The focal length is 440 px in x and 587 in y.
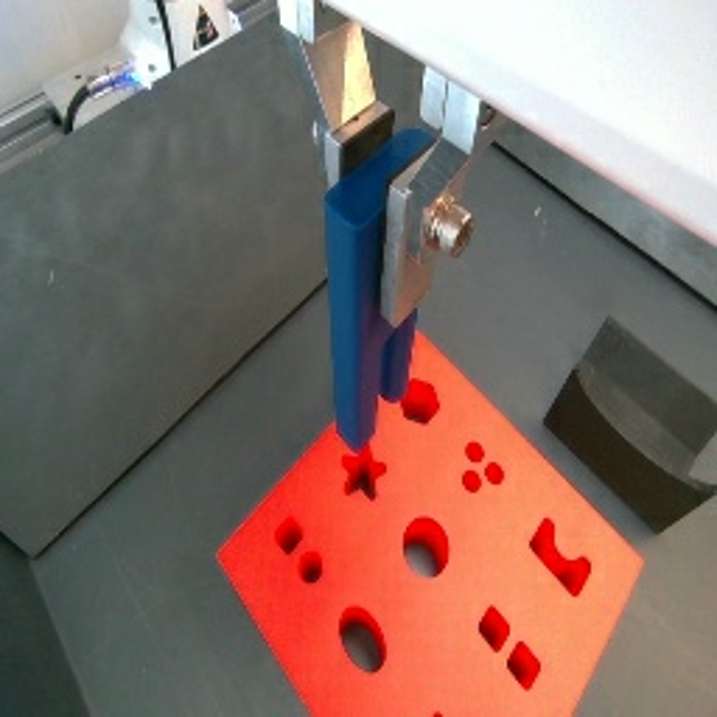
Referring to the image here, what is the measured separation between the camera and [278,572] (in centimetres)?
32.5

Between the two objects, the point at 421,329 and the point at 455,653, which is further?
the point at 421,329

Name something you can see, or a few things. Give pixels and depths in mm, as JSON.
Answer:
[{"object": "red block", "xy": [424, 550], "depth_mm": 371}]

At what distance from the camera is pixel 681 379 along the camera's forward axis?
0.407 metres

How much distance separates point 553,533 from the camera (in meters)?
0.337

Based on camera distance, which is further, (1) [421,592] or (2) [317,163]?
(2) [317,163]

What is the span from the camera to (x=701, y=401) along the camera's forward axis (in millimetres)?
400

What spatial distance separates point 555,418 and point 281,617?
0.281 meters

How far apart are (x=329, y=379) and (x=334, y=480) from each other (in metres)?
0.114

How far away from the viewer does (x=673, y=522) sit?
0.365 m

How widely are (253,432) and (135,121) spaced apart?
0.239 m

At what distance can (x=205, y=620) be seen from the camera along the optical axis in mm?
357

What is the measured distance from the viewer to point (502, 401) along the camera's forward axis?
1.446 ft

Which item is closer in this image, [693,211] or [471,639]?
[693,211]

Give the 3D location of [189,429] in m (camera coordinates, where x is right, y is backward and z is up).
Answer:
(-0.158, -0.430, -0.050)

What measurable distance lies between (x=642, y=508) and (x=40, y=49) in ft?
2.958

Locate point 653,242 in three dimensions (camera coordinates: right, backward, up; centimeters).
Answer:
(36.6, -52.3, 10.8)

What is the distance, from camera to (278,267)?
18.41 inches
